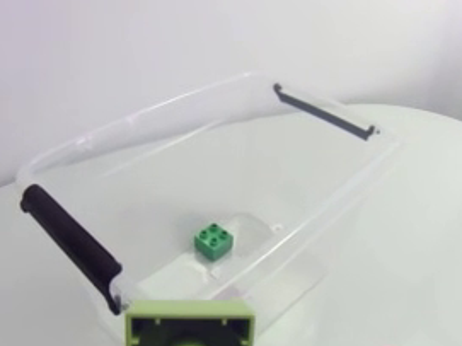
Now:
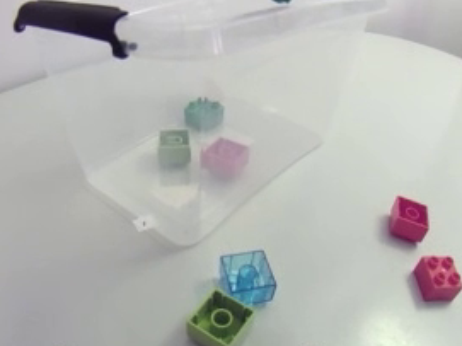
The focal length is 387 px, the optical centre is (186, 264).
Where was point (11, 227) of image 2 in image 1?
out of view
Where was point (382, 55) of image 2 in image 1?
[405, 139]
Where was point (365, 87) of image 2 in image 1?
[382, 190]
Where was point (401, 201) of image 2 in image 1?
out of view
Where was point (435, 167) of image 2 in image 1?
[436, 295]
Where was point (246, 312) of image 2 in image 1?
out of view
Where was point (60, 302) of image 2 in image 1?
out of view
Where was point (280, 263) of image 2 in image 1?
out of view
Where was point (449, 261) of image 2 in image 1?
out of view
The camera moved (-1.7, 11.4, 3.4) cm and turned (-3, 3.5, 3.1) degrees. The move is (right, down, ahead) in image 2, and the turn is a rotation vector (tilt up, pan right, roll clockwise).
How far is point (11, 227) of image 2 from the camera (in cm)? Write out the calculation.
Same point in image 1: out of view, so can't triangulate
Depth by eye ≈ 32.1 cm
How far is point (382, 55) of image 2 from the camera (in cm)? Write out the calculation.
Same point in image 1: (405, 139)
Lens distortion: too large to triangulate
Depth by eye ≈ 60.3 cm
